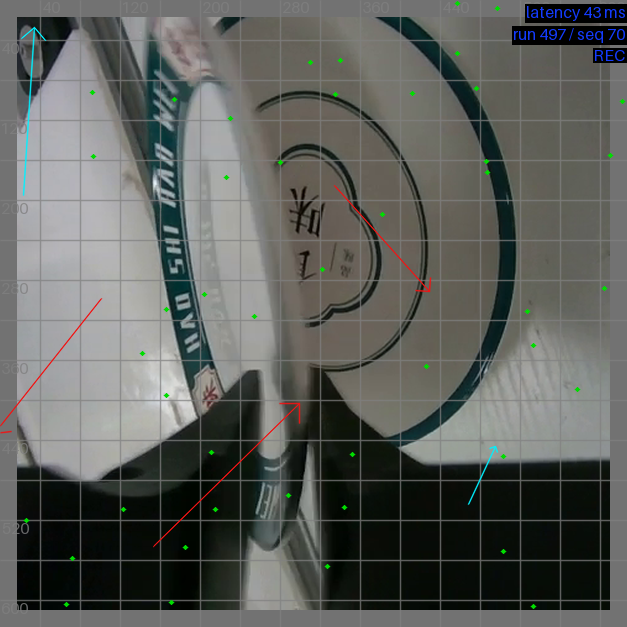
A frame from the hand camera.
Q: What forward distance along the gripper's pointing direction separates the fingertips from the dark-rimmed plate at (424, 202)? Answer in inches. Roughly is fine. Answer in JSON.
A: {"answer_in": 2}
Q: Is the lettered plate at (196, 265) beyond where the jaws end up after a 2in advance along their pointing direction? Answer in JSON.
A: {"answer": true}
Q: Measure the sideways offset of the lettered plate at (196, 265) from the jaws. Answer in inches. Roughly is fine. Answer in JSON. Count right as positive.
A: {"right_in": -2}
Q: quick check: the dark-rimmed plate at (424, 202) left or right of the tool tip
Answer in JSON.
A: {"answer": "right"}
